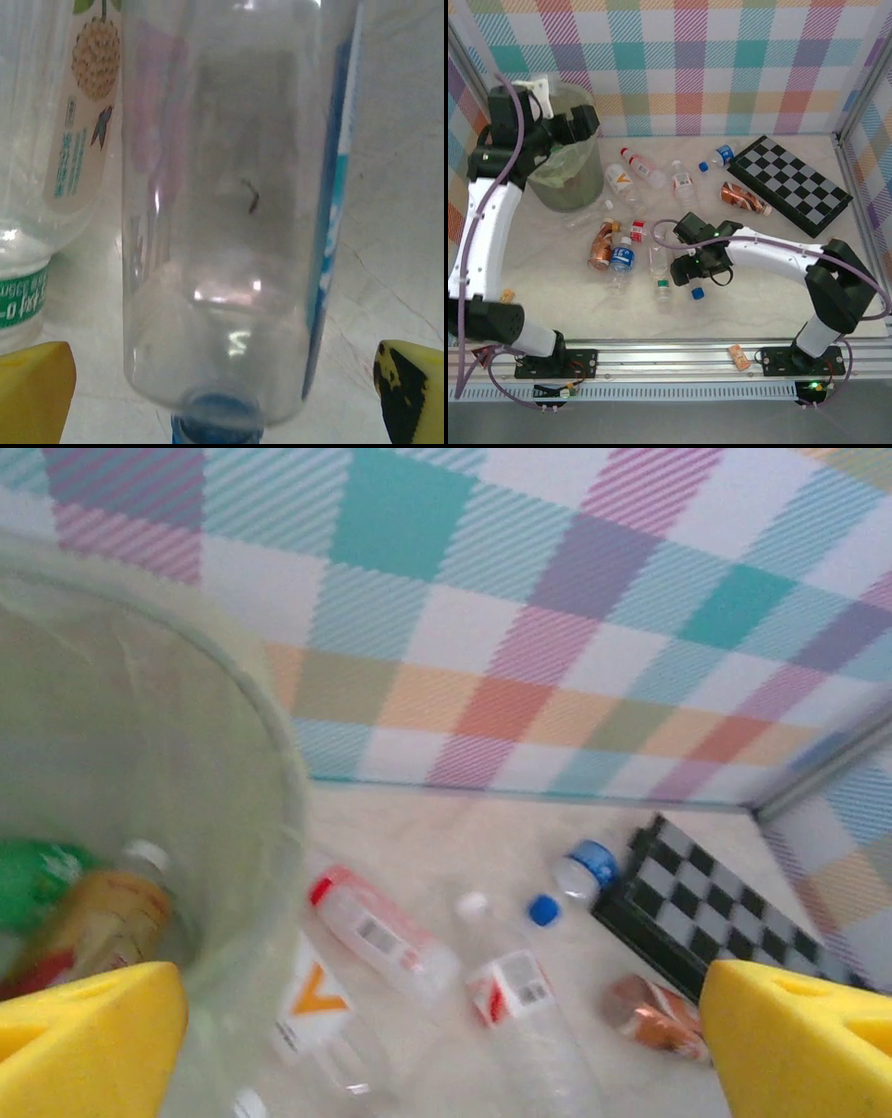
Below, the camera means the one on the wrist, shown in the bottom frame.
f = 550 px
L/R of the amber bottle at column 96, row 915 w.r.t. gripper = Left
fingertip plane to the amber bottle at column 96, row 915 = 19.2 cm
